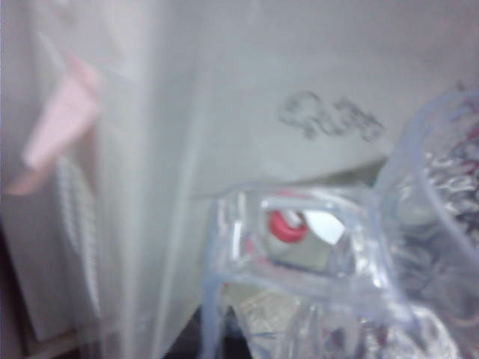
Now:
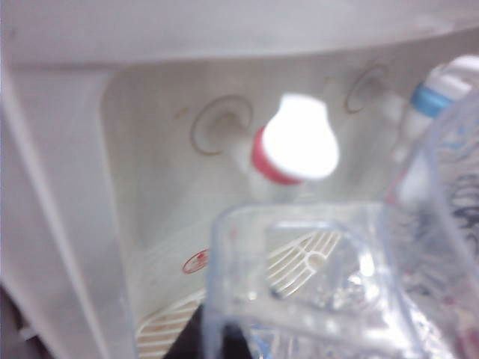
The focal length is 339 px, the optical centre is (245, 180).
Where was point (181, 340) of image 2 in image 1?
on the gripper
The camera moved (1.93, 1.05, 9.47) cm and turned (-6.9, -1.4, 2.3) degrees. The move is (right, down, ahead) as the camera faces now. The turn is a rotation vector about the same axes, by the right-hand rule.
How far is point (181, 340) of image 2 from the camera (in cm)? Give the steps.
In image 1: it moves with the camera, so can't triangulate
Estimated depth: about 7.9 cm
